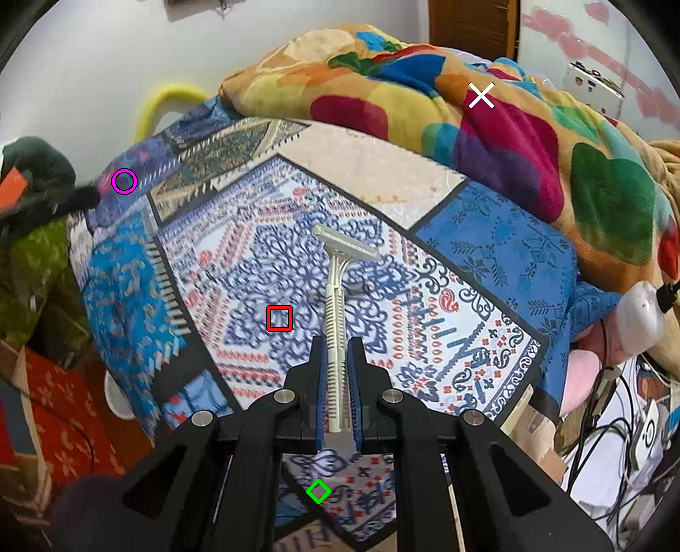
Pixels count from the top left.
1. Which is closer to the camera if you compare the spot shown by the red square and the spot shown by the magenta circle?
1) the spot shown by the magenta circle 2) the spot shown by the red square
2) the spot shown by the red square
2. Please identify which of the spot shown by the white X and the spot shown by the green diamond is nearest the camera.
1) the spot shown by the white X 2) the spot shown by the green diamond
2) the spot shown by the green diamond
